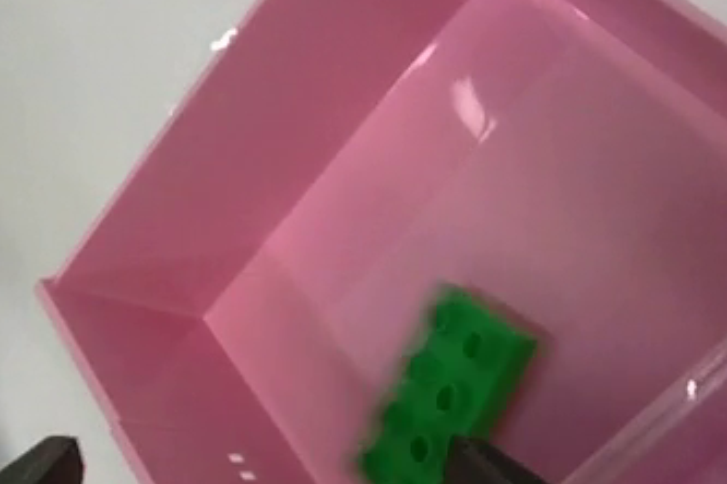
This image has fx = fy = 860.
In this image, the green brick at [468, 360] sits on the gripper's right.
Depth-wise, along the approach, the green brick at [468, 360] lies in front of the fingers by 2.7in.
